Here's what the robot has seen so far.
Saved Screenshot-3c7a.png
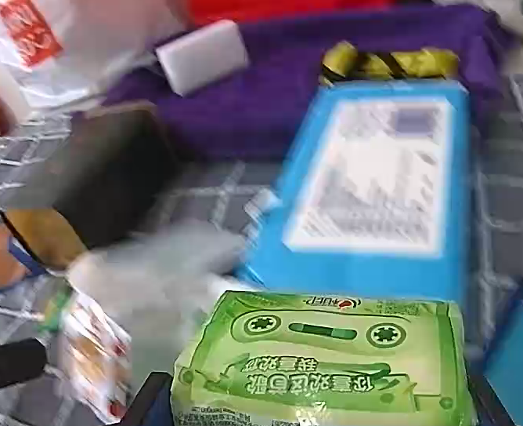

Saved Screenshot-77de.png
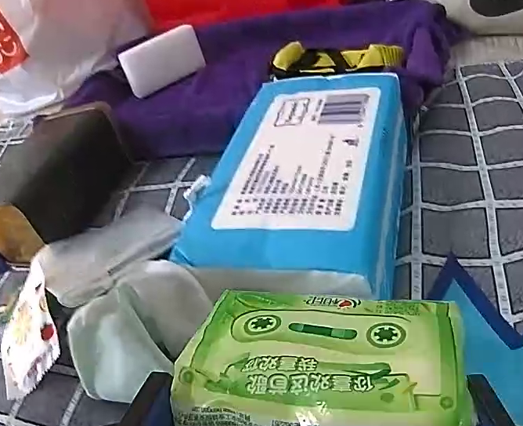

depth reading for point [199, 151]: 36.6 cm.
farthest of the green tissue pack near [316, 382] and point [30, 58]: Point [30, 58].
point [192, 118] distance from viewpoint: 35.1 cm.
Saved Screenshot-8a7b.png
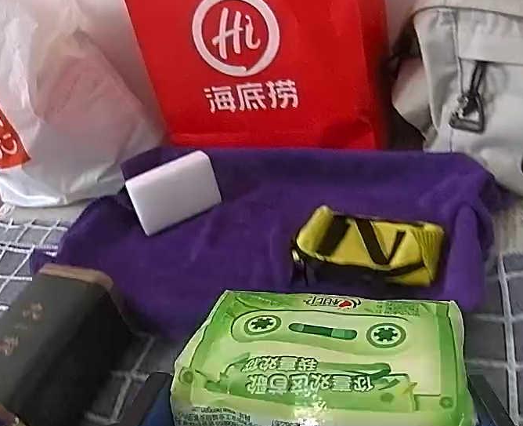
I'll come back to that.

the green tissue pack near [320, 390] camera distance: 9.8 cm.
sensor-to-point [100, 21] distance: 57.9 cm.
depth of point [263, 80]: 43.8 cm.
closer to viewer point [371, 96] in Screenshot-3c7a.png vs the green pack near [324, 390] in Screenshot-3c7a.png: The green pack near [324, 390] in Screenshot-3c7a.png.
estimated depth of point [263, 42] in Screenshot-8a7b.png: 41.5 cm.
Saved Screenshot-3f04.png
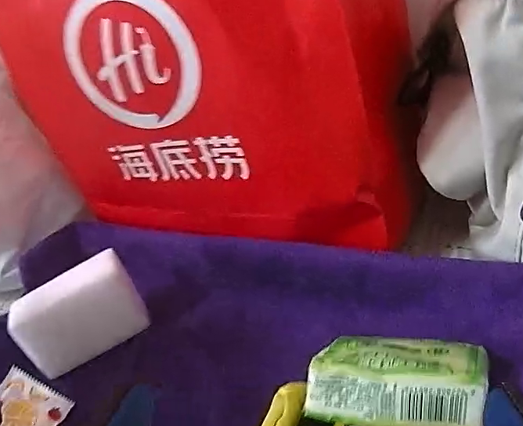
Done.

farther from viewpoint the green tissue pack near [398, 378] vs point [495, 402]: The green tissue pack near [398, 378].
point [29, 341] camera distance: 26.6 cm.
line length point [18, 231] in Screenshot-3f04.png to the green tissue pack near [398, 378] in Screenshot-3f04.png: 30.2 cm.
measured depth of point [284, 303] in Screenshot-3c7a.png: 13.3 cm.
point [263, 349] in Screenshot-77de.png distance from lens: 11.4 cm.
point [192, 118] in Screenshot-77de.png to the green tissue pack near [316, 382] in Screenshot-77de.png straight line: 27.9 cm.
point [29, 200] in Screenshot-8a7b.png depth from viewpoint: 55.8 cm.
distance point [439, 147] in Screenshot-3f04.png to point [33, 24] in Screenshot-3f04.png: 23.4 cm.
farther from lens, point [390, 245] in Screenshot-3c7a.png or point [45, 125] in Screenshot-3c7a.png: Point [45, 125] in Screenshot-3c7a.png.
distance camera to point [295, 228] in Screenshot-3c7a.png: 20.6 cm.
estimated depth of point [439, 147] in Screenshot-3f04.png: 23.4 cm.
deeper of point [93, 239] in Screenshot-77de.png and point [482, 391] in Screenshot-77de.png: Point [93, 239] in Screenshot-77de.png.
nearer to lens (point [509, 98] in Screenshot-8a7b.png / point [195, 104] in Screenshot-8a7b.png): Point [509, 98] in Screenshot-8a7b.png.
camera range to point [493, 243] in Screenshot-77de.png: 23.2 cm.
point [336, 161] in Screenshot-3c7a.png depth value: 23.2 cm.
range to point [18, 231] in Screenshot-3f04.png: 34.4 cm.
